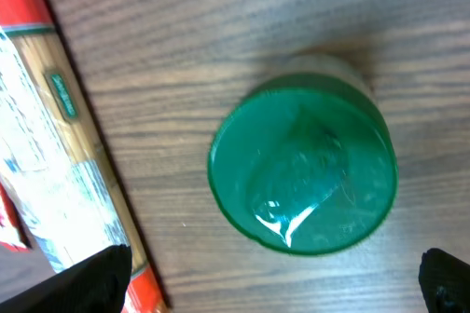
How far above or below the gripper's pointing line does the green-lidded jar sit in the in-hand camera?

up 1 in

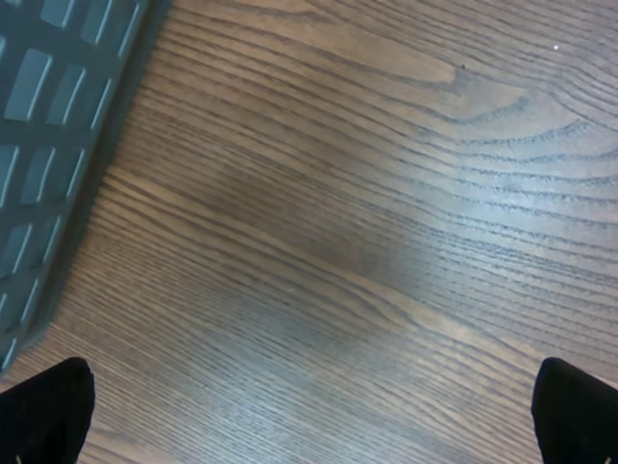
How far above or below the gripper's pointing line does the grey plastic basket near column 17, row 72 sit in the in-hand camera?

up 2 in

